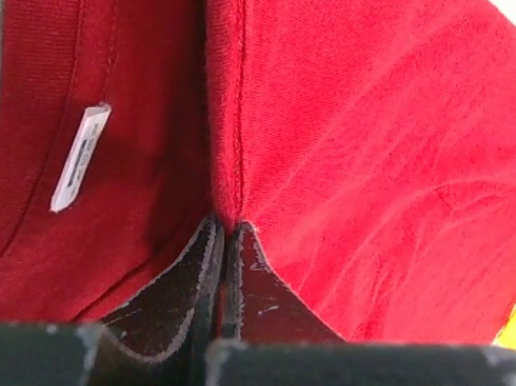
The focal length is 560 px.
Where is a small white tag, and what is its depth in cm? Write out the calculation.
Location: (95, 117)
Edges: (58, 210), (100, 105)
Span in the image = √((100 - 58)² + (210 - 105)²) = 113 px
Actual span ≈ 3.1 cm
Distance from the camera = focal length · actual span / span in the image = 560 · 3.1 / 113 = 15.4 cm
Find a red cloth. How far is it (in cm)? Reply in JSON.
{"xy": [302, 79], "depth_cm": 18.6}
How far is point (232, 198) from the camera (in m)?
0.153
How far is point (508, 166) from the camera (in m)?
0.353
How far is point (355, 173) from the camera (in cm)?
24.0
